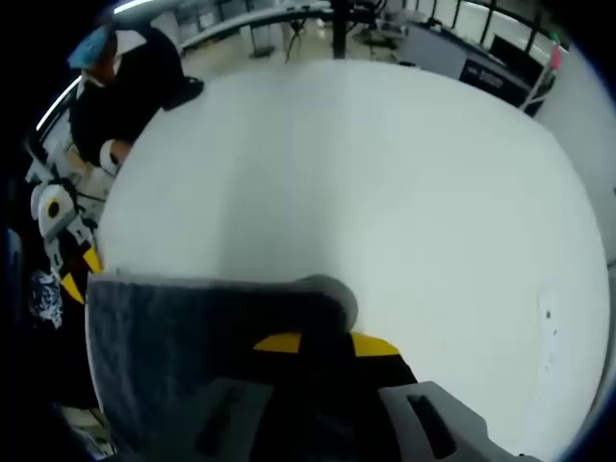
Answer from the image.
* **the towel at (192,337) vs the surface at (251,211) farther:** The surface at (251,211).
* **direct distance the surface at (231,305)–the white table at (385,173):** 16 cm.
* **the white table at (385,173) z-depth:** 17 cm.
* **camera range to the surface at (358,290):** 13 cm.
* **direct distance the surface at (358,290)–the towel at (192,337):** 12 cm.
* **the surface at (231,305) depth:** 12 cm.
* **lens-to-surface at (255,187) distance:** 16 cm.
